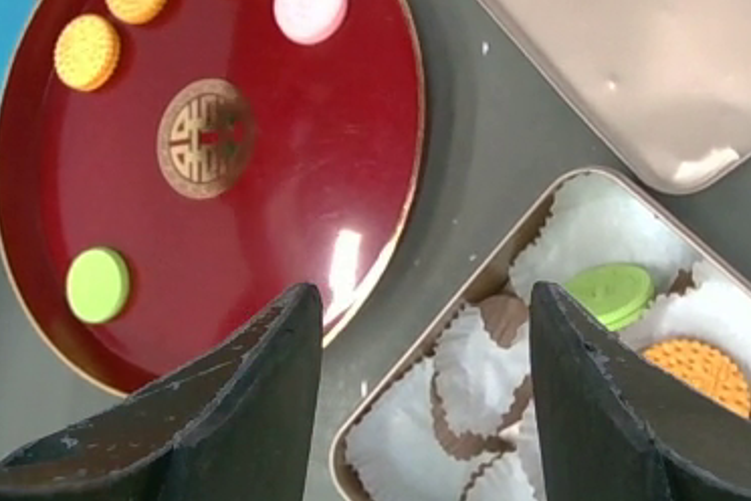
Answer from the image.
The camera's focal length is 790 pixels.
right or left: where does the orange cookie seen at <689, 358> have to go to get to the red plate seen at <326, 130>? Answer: Left.
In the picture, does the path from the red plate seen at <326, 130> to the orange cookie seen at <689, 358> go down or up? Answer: Down.
